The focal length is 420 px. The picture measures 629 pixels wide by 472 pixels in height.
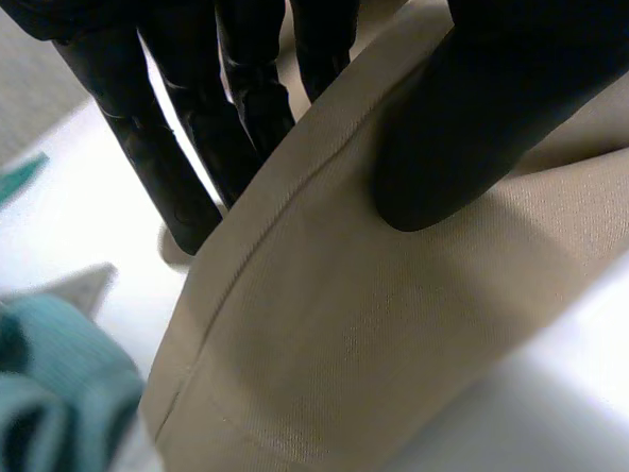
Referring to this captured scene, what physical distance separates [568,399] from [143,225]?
9.36 inches

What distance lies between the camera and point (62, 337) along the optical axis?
18.0 cm

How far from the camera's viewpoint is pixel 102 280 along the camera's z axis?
237 mm

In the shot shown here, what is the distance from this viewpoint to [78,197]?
1.160 feet

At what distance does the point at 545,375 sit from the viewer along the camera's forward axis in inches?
4.53

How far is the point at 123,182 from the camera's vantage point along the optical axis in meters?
0.328

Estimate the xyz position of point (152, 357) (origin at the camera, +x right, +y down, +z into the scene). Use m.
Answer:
(-0.071, 0.053, 0.179)

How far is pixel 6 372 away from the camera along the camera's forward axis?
0.543ft

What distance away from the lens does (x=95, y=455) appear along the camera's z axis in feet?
0.469

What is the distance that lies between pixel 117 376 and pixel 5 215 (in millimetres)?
352

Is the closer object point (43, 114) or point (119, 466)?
point (119, 466)

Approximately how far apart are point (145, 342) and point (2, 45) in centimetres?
54.0

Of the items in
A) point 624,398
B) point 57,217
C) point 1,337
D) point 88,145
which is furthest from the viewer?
point 88,145

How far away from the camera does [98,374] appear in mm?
161

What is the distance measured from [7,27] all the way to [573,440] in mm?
682

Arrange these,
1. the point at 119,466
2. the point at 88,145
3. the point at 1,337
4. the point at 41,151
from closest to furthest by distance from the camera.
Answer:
1. the point at 119,466
2. the point at 1,337
3. the point at 88,145
4. the point at 41,151

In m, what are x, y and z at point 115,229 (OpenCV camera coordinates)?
(-0.134, -0.005, 0.278)

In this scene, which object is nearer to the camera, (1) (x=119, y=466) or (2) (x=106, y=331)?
(1) (x=119, y=466)

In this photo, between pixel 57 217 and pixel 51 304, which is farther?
pixel 57 217

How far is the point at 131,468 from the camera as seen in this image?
144mm

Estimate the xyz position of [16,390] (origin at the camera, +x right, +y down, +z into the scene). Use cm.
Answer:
(-10.0, 5.2, 13.6)
